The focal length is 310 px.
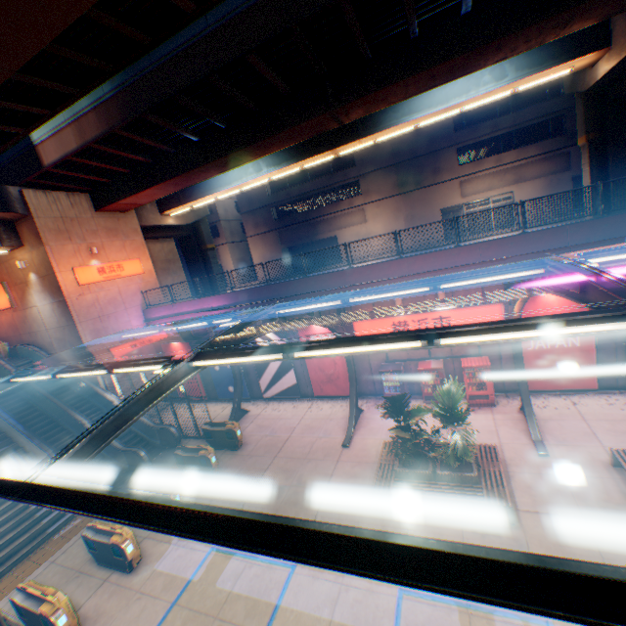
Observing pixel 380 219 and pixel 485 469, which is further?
pixel 380 219

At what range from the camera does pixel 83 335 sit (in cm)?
1822

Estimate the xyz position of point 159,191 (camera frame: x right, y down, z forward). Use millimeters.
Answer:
(-9109, -7246, 18625)

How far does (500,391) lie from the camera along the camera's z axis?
14.6 meters

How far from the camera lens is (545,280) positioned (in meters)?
7.17

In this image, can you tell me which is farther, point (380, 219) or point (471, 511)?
point (380, 219)

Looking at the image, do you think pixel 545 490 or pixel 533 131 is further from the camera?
pixel 533 131

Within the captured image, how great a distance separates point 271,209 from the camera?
38.5 meters

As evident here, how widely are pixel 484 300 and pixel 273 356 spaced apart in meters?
11.8

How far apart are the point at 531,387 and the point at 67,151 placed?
23972 mm

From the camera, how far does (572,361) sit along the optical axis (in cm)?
1307

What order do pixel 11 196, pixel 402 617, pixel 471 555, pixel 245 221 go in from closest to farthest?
pixel 471 555
pixel 402 617
pixel 11 196
pixel 245 221

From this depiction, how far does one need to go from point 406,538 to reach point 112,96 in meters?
17.6

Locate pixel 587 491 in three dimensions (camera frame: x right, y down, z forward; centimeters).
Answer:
(795, 517, 907)

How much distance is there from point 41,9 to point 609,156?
25.0 meters

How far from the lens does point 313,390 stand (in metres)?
18.3

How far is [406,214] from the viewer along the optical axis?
3306 centimetres

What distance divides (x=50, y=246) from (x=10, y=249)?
2.56 m

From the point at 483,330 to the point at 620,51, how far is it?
56.8 ft

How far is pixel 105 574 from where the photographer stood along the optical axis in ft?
33.4

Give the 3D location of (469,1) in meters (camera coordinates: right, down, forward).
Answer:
(5.17, -10.32, 10.37)

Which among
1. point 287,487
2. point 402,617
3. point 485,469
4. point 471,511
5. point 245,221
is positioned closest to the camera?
point 402,617

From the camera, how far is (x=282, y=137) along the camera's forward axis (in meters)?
14.8
